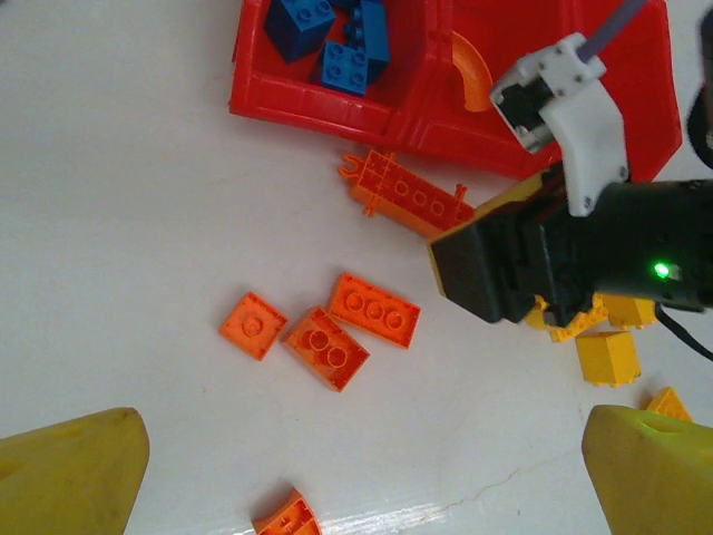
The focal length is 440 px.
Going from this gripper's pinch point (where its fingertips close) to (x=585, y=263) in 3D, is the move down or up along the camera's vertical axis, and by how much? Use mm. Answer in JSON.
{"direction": "up", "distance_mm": 36}

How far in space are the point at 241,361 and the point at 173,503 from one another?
86 millimetres

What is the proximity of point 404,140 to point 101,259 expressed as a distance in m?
0.21

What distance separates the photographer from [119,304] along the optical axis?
254 millimetres

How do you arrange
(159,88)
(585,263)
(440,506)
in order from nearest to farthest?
(585,263)
(159,88)
(440,506)

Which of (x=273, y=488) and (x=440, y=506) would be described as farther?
(x=440, y=506)

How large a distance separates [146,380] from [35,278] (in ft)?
0.27

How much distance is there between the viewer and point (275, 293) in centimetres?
29.0

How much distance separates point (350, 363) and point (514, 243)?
130mm

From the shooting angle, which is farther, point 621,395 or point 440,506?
point 621,395

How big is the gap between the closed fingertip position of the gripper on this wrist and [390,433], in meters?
0.23

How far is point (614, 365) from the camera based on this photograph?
1.167 feet

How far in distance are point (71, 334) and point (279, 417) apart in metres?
0.13

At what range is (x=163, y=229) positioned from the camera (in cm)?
27.0

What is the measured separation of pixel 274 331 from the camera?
279mm

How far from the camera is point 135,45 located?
283 millimetres

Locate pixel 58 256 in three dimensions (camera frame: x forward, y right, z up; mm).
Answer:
(246, -169, 6)

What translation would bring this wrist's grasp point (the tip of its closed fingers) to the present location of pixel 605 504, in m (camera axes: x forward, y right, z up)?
(-0.006, 0.048, -0.013)

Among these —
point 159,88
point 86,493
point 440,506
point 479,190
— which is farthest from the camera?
point 479,190

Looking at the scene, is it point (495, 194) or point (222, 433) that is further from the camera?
point (495, 194)

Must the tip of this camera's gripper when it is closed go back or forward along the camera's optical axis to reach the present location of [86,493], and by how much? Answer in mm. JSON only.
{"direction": "back", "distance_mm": 18}

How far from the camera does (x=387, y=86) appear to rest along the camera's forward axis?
31.6 centimetres

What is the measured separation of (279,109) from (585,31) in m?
0.26

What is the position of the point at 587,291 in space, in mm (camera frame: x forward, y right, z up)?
(222, 117, -13)

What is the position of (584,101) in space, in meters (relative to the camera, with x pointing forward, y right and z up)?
(0.197, 0.103, 0.075)

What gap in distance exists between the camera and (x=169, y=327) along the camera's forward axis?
10.32 inches

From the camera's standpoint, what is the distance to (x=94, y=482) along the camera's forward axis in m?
0.08
